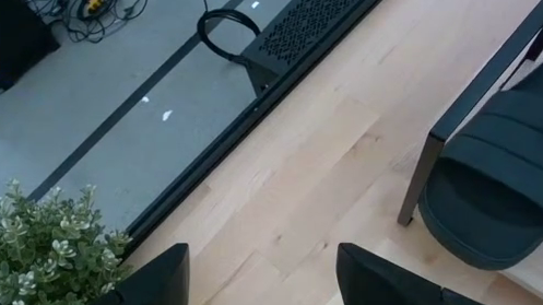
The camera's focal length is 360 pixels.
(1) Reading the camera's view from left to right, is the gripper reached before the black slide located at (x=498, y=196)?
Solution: Yes
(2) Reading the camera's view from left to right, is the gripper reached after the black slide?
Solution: No
